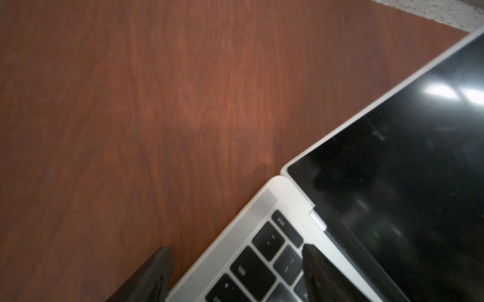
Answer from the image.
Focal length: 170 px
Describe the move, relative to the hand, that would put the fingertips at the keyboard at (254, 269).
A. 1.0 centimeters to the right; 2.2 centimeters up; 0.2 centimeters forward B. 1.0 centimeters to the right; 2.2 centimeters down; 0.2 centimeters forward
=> B.
